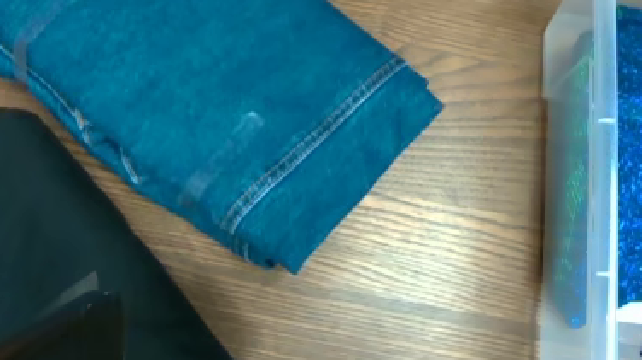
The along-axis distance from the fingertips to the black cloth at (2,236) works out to 0.192 m.
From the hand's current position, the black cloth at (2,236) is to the left.
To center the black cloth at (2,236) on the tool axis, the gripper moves 0.229 m left and 0.129 m down.
